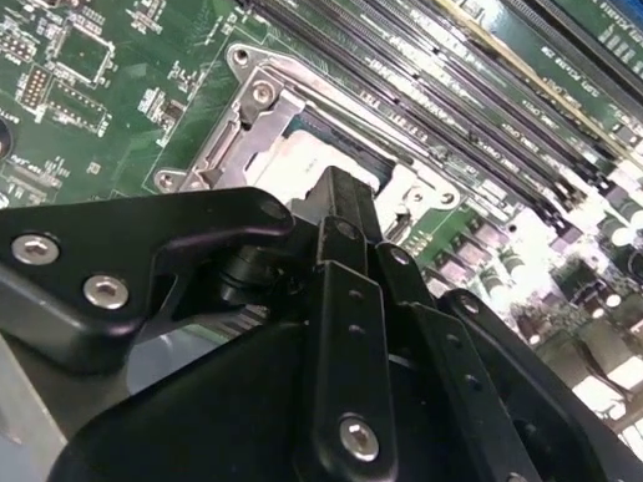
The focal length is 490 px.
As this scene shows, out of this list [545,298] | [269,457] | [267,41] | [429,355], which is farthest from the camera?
[545,298]

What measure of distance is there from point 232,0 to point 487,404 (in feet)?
0.463

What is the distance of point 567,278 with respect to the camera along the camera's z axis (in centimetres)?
21.9

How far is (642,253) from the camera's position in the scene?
205 mm

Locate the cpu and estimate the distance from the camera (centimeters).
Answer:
(305, 158), 17.8 centimeters

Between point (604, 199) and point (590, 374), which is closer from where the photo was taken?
point (604, 199)

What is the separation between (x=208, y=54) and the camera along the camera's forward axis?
166 millimetres

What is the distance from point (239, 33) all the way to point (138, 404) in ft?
0.444

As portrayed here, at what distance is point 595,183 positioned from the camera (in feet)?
0.587

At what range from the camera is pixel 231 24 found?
161 millimetres

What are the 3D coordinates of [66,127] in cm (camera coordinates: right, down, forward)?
(-9.5, -4.2, 17.8)

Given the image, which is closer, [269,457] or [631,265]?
[269,457]

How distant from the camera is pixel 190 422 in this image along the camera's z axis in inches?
2.48

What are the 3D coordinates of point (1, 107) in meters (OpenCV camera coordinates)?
(-0.117, -0.049, 0.174)

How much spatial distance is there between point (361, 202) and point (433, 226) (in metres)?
0.072

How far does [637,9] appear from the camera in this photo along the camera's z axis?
0.155 m

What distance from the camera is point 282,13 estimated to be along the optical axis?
15.8 cm

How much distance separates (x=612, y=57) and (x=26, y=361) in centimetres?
18.4
